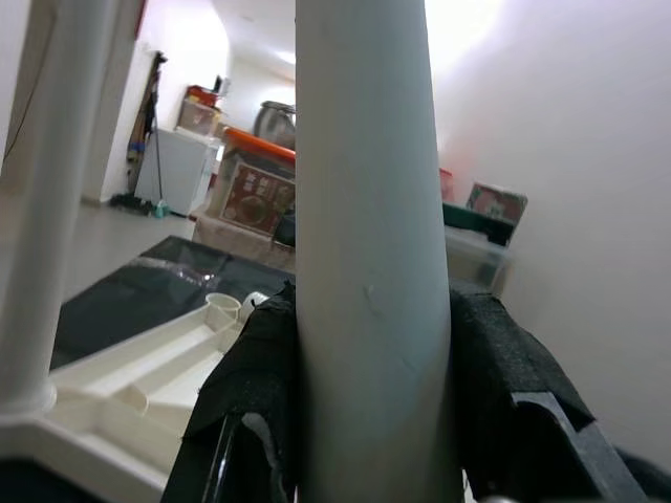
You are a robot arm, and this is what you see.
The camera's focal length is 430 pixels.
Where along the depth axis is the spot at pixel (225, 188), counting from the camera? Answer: 53.5 inches
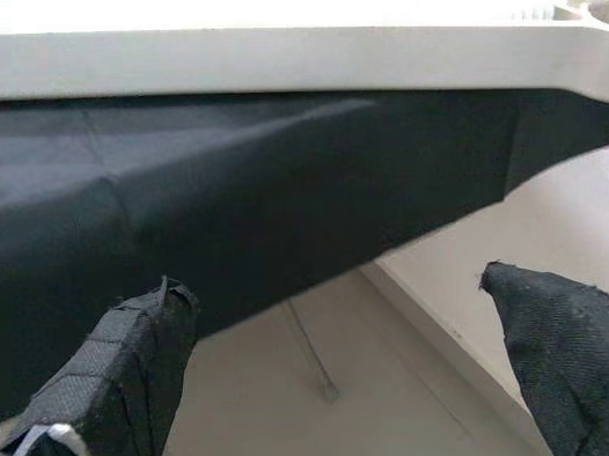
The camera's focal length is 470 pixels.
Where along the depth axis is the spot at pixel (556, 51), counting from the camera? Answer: 10.7 inches
